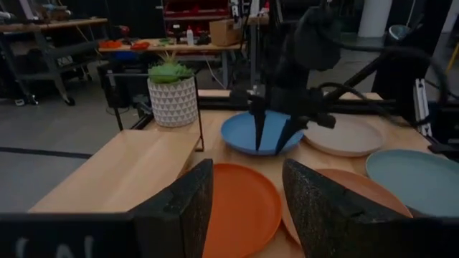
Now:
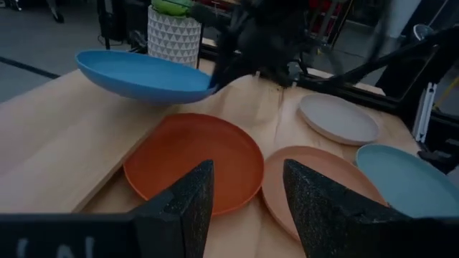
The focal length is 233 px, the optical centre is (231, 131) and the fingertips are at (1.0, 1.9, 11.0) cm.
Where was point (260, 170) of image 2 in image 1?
[277, 203]
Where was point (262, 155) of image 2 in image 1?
[276, 189]
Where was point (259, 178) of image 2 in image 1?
[278, 210]
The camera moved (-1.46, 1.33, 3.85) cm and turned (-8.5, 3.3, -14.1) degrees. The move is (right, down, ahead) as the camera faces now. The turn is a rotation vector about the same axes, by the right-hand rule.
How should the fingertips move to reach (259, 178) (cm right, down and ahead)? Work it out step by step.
In image 1: (278, 210)
Lens distortion: small, but the shift is too small to rely on once the turn is undone
Depth ≈ 33.5 cm
Right of the camera = (x − centre x) × depth / focal length = (259 − 231) × 33.5 / 233 = 4.0 cm
Down from the camera = (y − centre y) × depth / focal length = (178 − 131) × 33.5 / 233 = 6.8 cm
From the fingertips = (right, down, depth) − fingertips = (4.0, 6.8, 33.5) − (1.0, 1.9, 11.0) = (3.0, 4.9, 22.5) cm
Would the fingertips close on that exact spot? no
